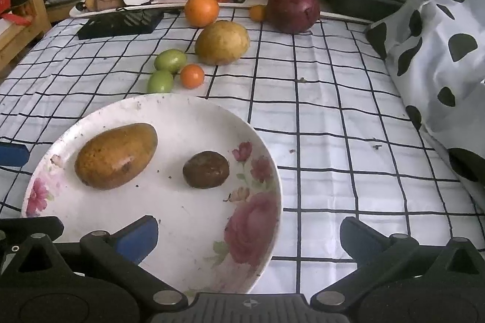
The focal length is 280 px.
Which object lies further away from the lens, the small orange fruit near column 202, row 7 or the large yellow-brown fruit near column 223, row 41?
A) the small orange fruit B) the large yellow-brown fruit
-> A
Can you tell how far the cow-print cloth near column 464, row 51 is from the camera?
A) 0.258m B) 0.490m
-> A
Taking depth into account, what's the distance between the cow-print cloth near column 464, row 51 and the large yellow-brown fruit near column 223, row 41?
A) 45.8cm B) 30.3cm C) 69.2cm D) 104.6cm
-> B
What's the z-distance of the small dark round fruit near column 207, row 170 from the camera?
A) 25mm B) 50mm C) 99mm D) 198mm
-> D
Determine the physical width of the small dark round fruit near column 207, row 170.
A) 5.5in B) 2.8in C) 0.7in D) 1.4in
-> D
